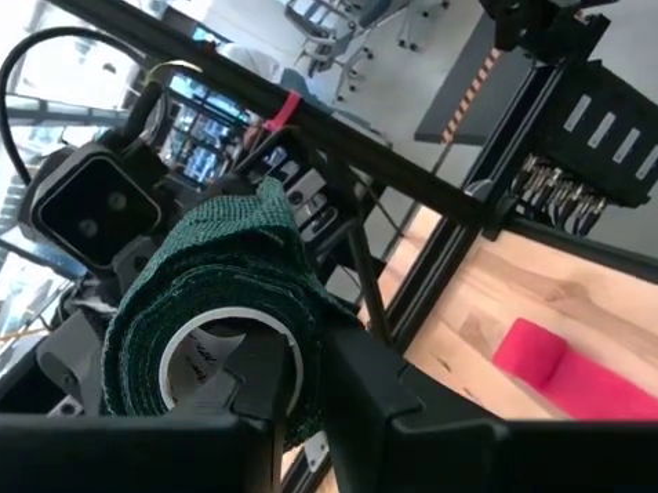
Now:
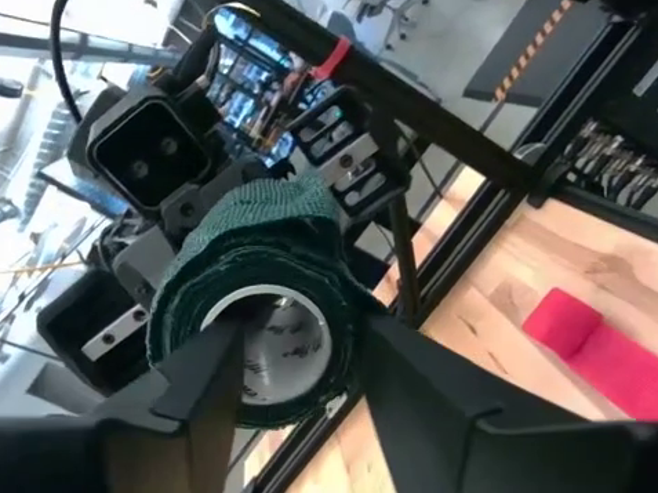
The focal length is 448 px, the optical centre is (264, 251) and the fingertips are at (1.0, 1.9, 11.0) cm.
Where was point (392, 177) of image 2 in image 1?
[344, 209]
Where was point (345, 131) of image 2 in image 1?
[292, 170]
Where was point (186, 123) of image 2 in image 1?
[133, 177]
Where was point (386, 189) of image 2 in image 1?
[341, 222]
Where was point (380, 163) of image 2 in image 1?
[330, 197]
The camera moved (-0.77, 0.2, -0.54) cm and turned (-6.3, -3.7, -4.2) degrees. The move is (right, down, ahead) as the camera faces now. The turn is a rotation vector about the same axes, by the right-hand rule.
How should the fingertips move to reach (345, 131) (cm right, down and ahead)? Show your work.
Match in image 1: (292, 170)
Lens distortion: small
Without the rotation = (292, 170) rotated by (6.3, 3.7, 4.2) degrees = (330, 121)
Disparity in x = 330 - 345 = -15 px
Pixels from centre = 330 - 264 = 66 px
Depth = (focal length × move right - pixels from centre × move ahead) / disparity = (448 × (-0.77) - 66 × (-0.54)) / (-15) = (-344.96 - (-35.64)) / (-15) = -309.32 / (-15) = 20.6 cm
Right of the camera = (x - centre x) × depth / focal length = (345 - 264) × 20.6 / 448 = 3.7 cm
Down from the camera = (y - centre y) × depth / focal length = (131 - 251) × 20.6 / 448 = -5.5 cm
From the fingertips = (right, down, depth) - fingertips = (3.7, -5.5, 20.6) - (1.0, 1.9, 11.0) = (2.7, -7.4, 9.6) cm
Would closing now pinch that exact spot? no
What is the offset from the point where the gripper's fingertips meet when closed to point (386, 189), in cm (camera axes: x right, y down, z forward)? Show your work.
Match in image 1: (341, 222)
Lens distortion: small, but the point shifts too little to triangulate reliably
Depth ≈ 21.6 cm
Right of the camera = (x - centre x) × depth / focal length = (386 - 264) × 21.6 / 448 = 5.9 cm
Down from the camera = (y - centre y) × depth / focal length = (189 - 251) × 21.6 / 448 = -3.0 cm
From the fingertips = (right, down, depth) - fingertips = (5.9, -3.0, 21.6) - (1.0, 1.9, 11.0) = (4.9, -4.9, 10.6) cm
Would closing now pinch that exact spot? no
